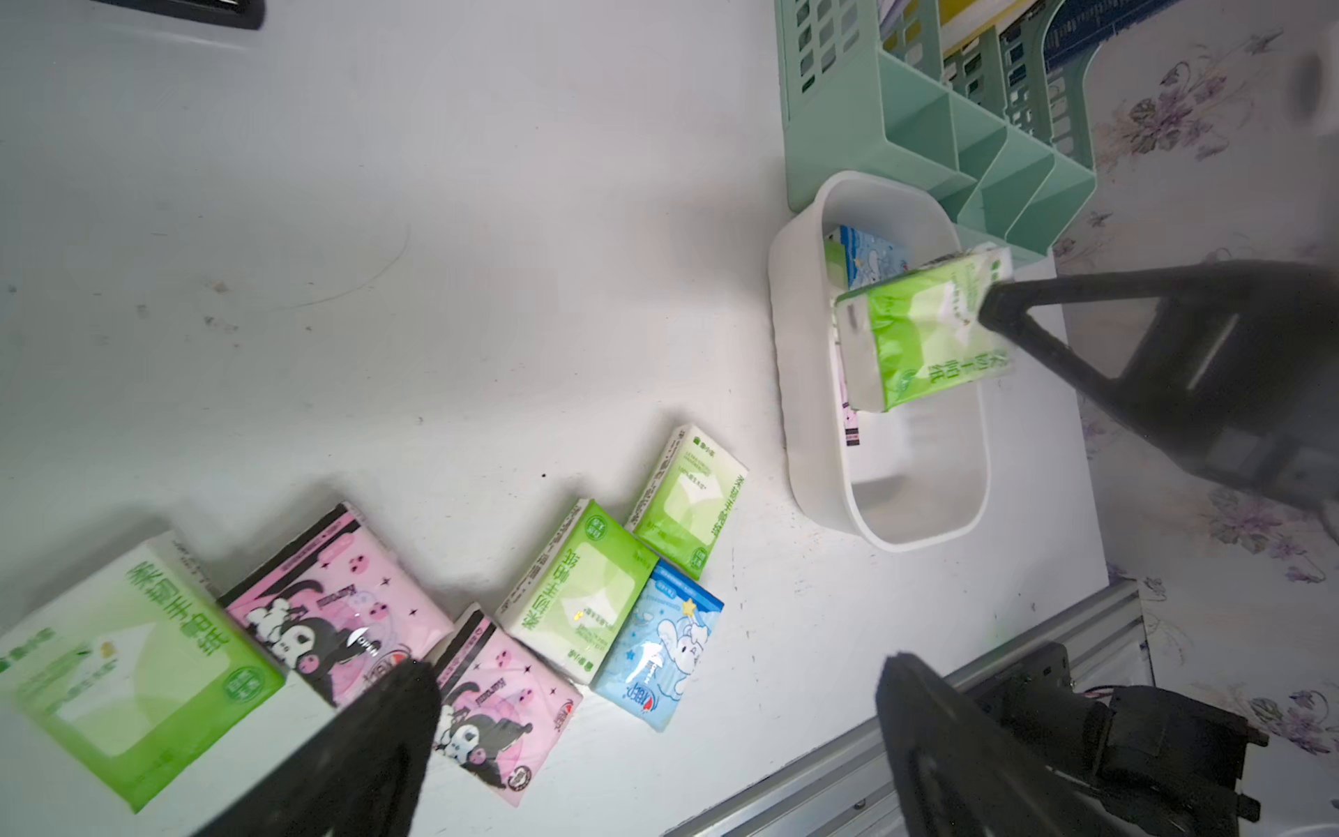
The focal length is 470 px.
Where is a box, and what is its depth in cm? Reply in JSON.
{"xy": [569, 602], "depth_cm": 24.1}
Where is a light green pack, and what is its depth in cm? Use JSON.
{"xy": [132, 669], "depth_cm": 16.8}
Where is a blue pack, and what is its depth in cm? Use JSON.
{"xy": [653, 658], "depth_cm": 25.9}
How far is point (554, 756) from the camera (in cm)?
25.8
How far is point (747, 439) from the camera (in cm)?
34.1
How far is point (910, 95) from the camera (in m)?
0.349
